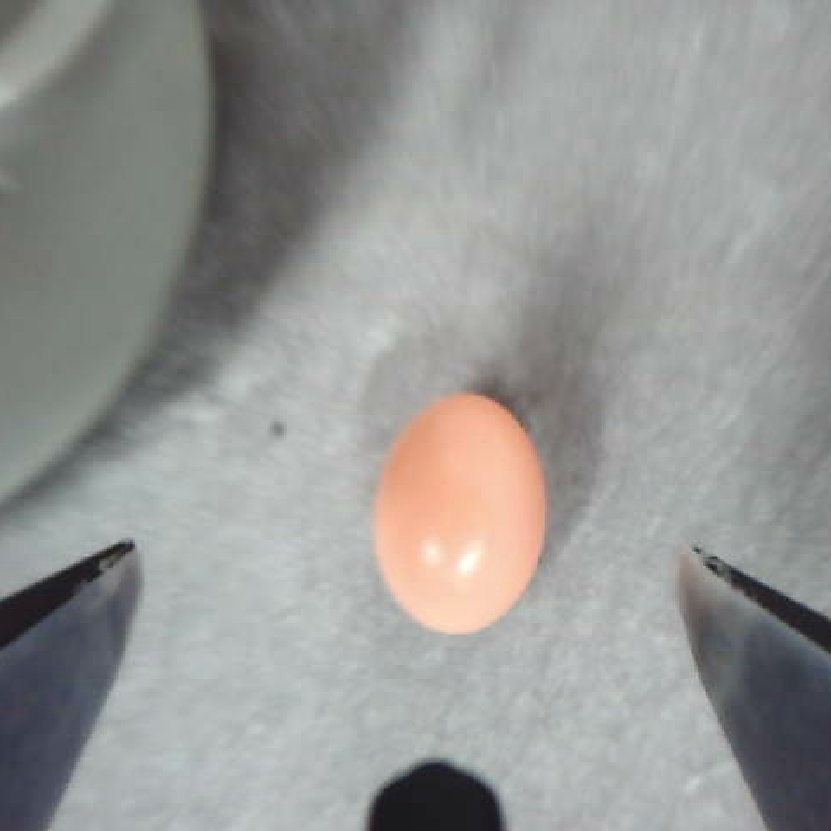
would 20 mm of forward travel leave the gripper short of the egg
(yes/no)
Yes.
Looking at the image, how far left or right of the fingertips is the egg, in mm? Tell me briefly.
Should be 9 mm to the right.
